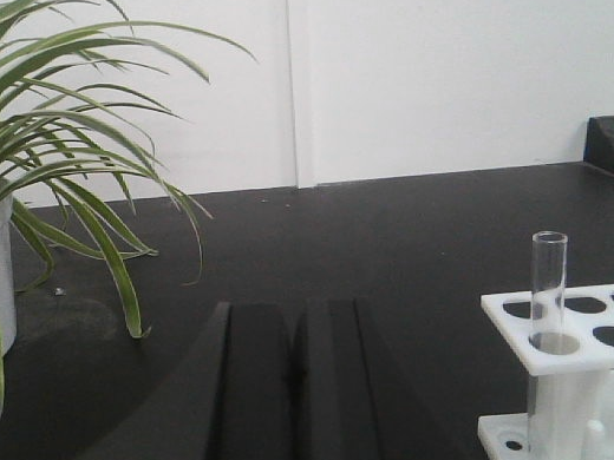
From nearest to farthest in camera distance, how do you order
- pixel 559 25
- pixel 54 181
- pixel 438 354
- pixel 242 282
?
1. pixel 438 354
2. pixel 54 181
3. pixel 242 282
4. pixel 559 25

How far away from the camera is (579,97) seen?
88.1 cm

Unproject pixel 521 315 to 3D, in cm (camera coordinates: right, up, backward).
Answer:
(11.9, -4.7, -33.2)

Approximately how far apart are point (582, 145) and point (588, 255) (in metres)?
0.370

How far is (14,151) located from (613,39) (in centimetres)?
81.7

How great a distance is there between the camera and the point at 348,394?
0.288 ft

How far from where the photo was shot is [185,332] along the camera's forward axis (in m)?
0.500

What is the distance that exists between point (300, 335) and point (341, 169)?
0.779 m

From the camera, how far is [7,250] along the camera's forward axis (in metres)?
0.470

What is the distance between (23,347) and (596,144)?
0.809 meters

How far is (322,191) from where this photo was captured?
0.831 metres

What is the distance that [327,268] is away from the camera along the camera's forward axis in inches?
23.60

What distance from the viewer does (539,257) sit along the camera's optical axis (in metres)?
0.289

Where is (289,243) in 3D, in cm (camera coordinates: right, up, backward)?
(-1.9, -1.6, -66.3)

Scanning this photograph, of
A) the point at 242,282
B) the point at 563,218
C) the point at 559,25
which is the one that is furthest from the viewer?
the point at 559,25

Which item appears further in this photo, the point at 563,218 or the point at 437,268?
the point at 563,218

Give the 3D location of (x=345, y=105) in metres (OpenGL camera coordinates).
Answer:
(0.056, 0.181, -0.837)

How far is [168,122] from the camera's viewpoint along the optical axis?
809mm

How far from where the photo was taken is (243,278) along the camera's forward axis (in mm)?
587

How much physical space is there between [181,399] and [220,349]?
0.015 meters

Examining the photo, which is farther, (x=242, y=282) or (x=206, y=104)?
(x=206, y=104)

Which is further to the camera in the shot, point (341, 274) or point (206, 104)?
point (206, 104)

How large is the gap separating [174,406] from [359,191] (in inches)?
29.56
